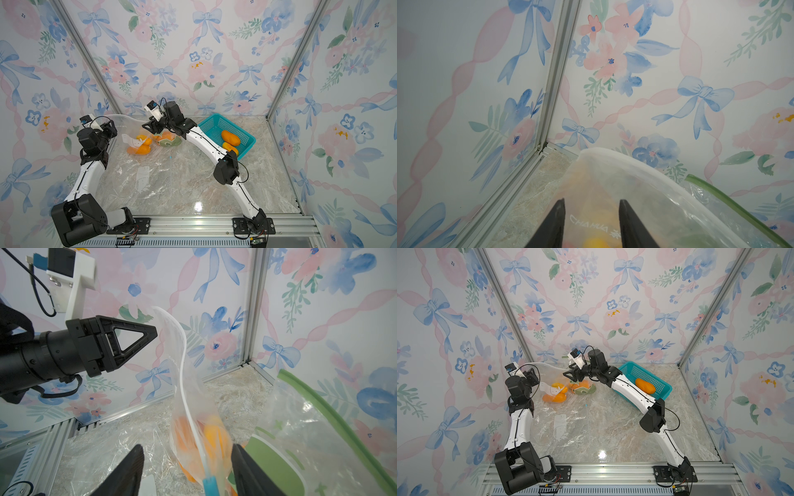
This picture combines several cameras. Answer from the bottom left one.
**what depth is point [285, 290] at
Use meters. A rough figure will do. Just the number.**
0.37

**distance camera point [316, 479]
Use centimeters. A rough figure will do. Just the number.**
12

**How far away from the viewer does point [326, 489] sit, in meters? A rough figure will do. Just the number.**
0.12

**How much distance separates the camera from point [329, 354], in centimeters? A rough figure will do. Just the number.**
32

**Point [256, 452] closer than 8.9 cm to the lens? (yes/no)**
No.

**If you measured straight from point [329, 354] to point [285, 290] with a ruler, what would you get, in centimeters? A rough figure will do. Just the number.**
18

